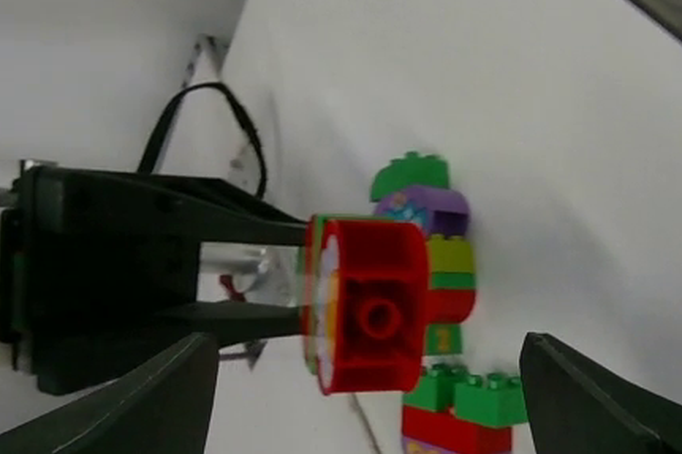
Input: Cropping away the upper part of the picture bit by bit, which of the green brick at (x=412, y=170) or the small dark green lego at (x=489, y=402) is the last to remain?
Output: The small dark green lego
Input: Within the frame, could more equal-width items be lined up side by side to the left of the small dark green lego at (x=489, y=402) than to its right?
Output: Yes
